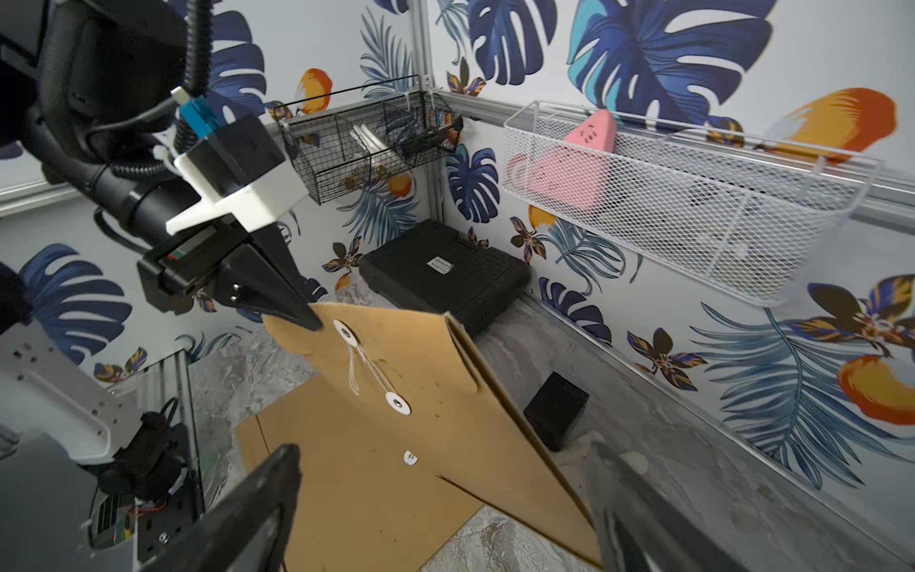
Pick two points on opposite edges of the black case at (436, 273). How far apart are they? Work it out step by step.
Actual size ~ 37.9 cm
Edge pixels: (379, 246), (509, 307)
Size in the image = sqrt((509 - 379)**2 + (307 - 246)**2) = 144 px
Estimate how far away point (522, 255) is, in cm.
82.8
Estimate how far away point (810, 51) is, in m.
0.321
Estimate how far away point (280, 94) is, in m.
0.643
